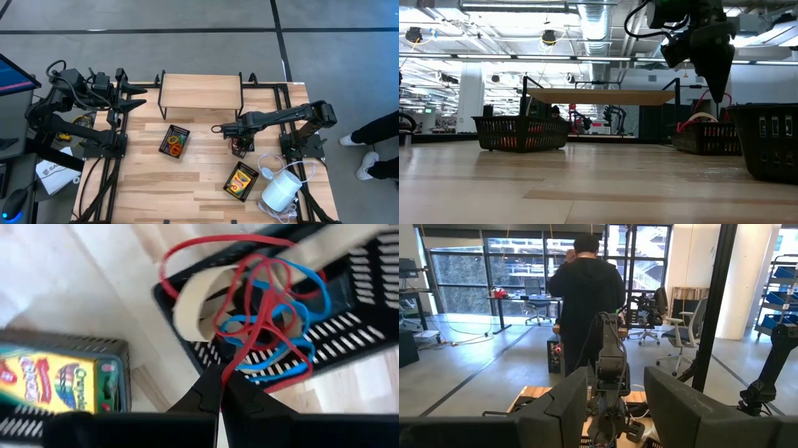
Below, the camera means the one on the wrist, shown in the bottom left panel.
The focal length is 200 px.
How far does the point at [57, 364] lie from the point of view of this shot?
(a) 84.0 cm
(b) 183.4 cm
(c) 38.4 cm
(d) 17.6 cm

d

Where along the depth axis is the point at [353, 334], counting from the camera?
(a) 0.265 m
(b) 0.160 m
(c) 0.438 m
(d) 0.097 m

b

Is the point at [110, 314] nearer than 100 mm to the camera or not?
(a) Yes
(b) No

b

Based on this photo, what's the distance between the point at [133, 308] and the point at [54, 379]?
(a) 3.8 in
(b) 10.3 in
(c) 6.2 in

a

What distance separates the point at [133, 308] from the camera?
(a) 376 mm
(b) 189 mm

b

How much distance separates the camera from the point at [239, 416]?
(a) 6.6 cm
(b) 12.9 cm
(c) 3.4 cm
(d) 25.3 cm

a

